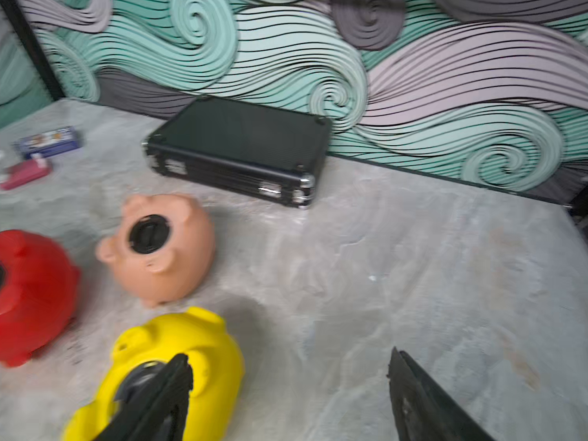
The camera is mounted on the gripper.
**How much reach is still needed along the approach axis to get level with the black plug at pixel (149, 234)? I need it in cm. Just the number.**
17.5

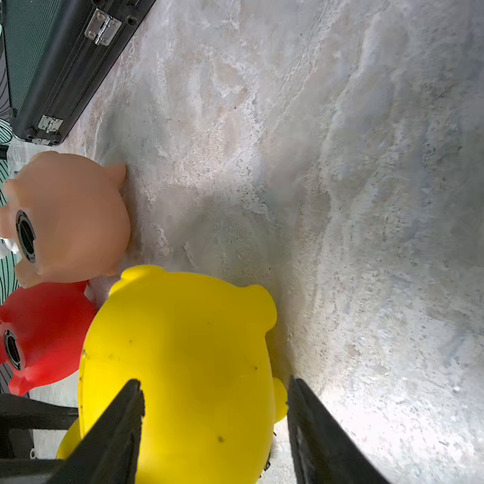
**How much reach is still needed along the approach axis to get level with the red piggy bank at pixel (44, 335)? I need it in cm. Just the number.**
15.3

